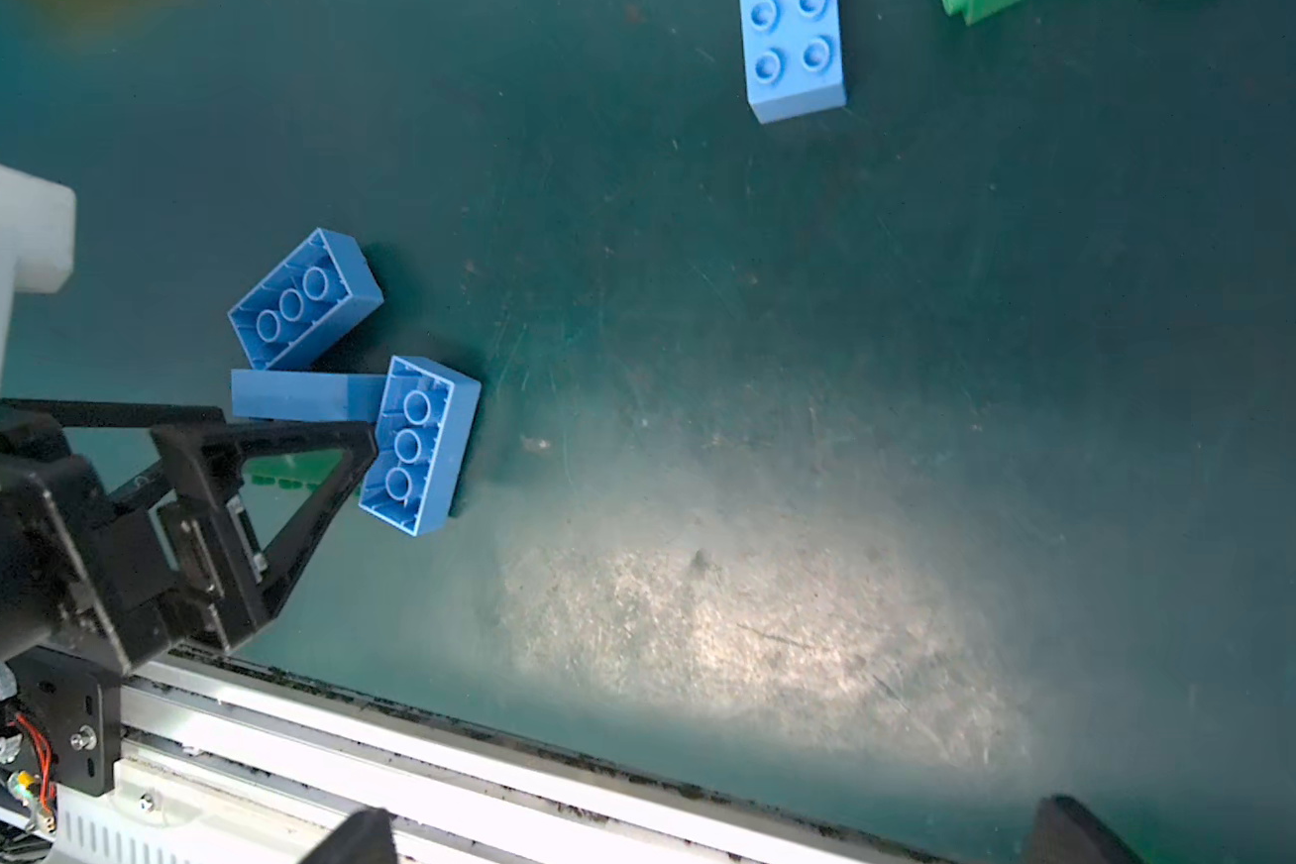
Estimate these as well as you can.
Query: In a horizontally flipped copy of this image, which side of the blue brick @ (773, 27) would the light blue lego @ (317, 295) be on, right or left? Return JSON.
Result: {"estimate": "right"}
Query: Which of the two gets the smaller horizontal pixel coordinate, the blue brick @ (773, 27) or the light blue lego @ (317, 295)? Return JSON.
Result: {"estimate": "the light blue lego"}
